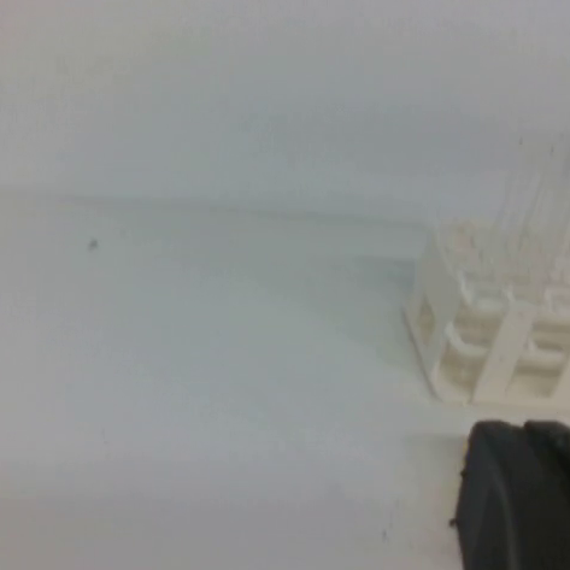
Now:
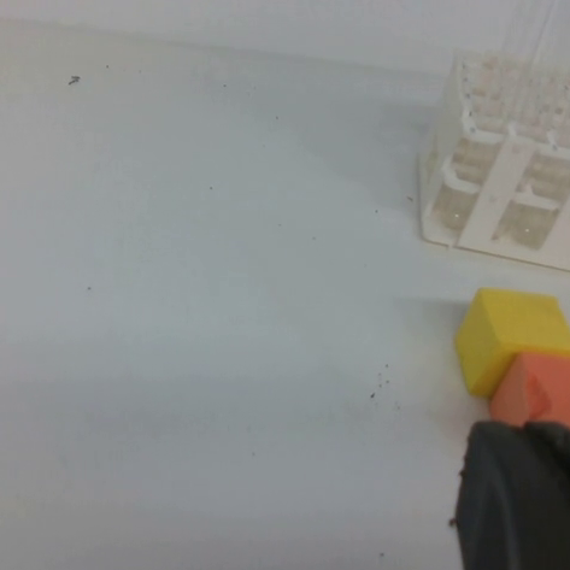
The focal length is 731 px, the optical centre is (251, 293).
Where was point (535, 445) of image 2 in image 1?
on the gripper
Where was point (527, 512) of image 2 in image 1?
on the gripper
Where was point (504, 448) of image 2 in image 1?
on the gripper
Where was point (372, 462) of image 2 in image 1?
out of view
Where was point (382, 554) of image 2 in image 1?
out of view
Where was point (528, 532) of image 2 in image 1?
on the gripper
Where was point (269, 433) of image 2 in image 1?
out of view
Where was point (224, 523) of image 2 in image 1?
out of view
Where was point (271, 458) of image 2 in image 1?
out of view
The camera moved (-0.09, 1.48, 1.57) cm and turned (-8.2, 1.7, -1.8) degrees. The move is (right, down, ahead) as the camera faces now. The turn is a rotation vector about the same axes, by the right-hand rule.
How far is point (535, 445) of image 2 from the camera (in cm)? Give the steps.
Match in image 1: it moves with the camera, so can't triangulate
Depth: about 10.4 cm
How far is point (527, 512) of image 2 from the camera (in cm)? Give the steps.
Match in image 1: it moves with the camera, so can't triangulate
Depth: about 8.4 cm
